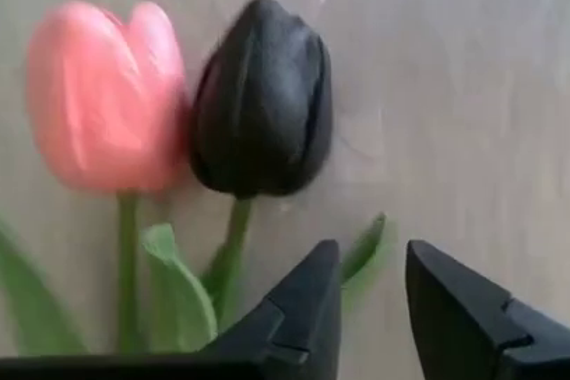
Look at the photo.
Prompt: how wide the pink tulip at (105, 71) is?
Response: 0.036 metres.

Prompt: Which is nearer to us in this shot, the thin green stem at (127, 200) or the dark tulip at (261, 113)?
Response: The dark tulip.

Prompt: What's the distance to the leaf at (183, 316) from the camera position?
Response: 0.113 metres.

